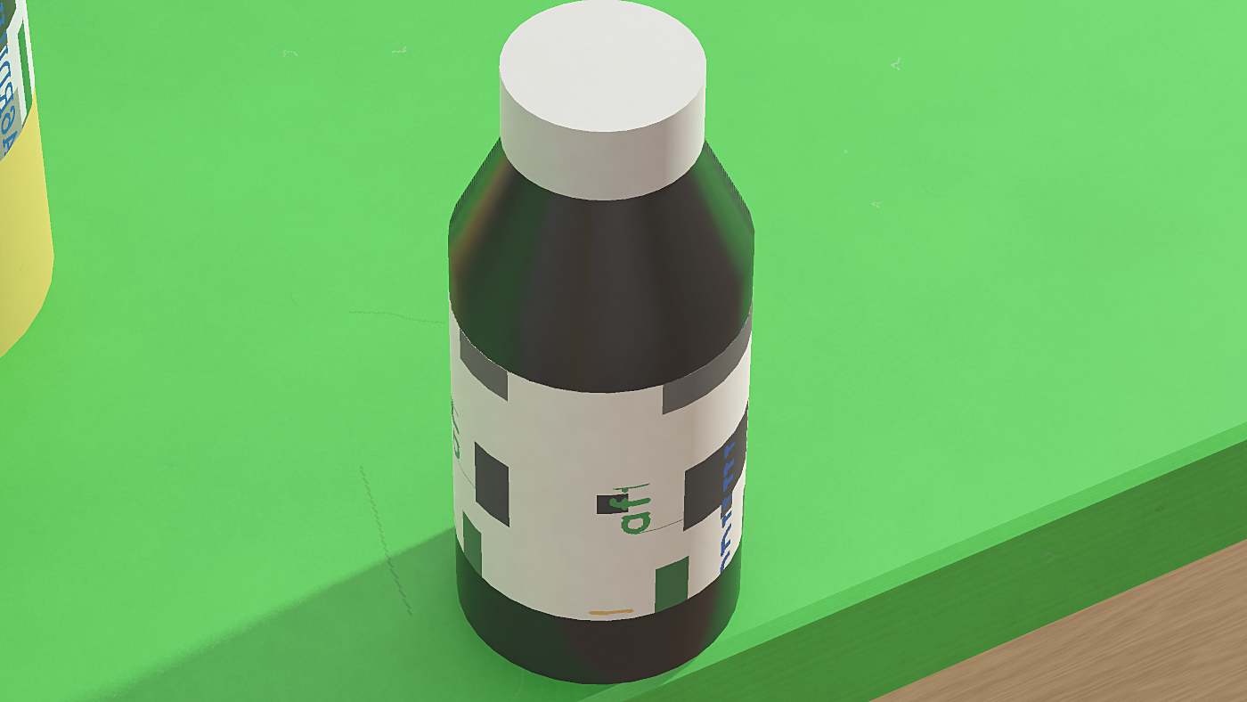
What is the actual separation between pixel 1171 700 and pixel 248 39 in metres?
1.20

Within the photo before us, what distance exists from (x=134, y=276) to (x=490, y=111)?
7.6 centimetres

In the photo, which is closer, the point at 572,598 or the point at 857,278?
the point at 572,598

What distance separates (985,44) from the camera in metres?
0.78

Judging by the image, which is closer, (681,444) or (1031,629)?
(681,444)

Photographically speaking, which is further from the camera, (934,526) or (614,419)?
(934,526)

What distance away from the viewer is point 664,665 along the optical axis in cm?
66.5

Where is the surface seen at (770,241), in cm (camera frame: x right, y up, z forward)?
(2.6, 1.9, 74.1)

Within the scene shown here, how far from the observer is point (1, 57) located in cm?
68.3

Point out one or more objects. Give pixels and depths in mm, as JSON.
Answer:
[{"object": "bottle", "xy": [600, 355], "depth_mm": 615}]

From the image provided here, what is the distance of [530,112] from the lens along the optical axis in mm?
599

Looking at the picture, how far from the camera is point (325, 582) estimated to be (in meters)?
0.68

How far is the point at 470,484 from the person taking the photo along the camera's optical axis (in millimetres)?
649

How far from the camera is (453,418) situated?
2.130 feet

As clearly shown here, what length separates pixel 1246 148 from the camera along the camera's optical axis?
2.495 ft

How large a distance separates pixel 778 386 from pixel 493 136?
0.08 m

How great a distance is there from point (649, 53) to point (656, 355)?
45mm

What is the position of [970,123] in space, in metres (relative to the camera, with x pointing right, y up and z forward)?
(0.063, 0.042, 0.765)
